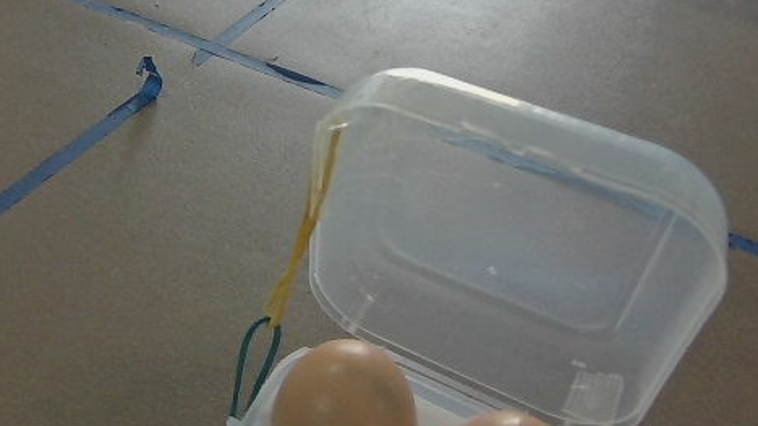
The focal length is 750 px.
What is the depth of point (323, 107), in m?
0.42
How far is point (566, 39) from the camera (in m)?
0.52
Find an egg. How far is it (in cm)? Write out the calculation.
Position in the image: (344, 418)
Endpoints: (271, 418), (415, 418)
Size in the image = 415 − 271 = 144 px
Physical size ≈ 4.1 cm
Distance = focal length × physical size ÷ size in the image = 750 × 4.1 ÷ 144 = 21.4 cm
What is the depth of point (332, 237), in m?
0.25
